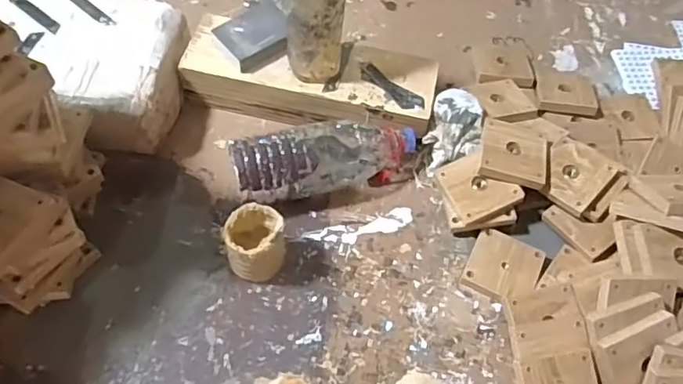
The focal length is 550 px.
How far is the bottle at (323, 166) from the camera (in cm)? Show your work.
Opposite edges: (234, 173), (419, 141)
Physical size ≈ 23.7 cm
Apparent size = sqrt((419 - 234)^2 + (173 - 141)^2) = 188 px
Distance = focal length * physical size / apparent size = 550 * 23.7 / 188 = 69.3 cm
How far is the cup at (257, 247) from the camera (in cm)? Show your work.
Opposite edges: (253, 202), (253, 282)
Physical size ≈ 9.1 cm
Apparent size = 282 - 202 = 80 px
Distance = focal length * physical size / apparent size = 550 * 9.1 / 80 = 62.6 cm
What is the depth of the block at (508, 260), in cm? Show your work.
Opposite edges: (470, 253), (537, 282)
Physical size ≈ 8.8 cm
Apparent size = sqrt((537 - 470)^2 + (282 - 253)^2) = 73 px
Distance = focal length * physical size / apparent size = 550 * 8.8 / 73 = 66.3 cm
